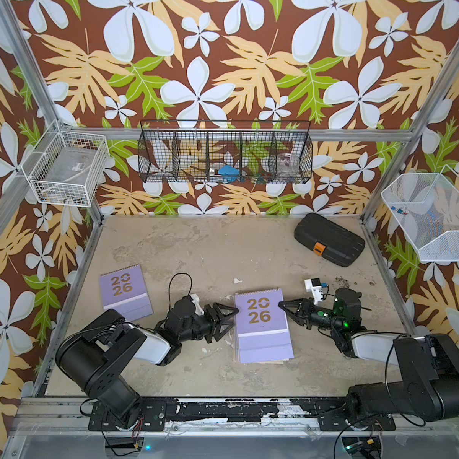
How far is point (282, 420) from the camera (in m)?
0.76
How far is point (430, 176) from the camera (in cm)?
89.8
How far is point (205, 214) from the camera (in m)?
1.27
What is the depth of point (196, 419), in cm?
75.0
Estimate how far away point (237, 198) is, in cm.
120.5
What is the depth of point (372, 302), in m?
0.98
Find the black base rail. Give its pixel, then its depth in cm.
(331, 414), 75.6 cm
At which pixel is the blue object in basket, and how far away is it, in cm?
(230, 174), 95.6 cm
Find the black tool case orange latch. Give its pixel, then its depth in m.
(339, 245), 1.061 m
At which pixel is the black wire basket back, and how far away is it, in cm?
(176, 151), 98.8 cm
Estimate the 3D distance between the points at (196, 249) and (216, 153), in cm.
37.8
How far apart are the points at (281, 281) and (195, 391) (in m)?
0.47
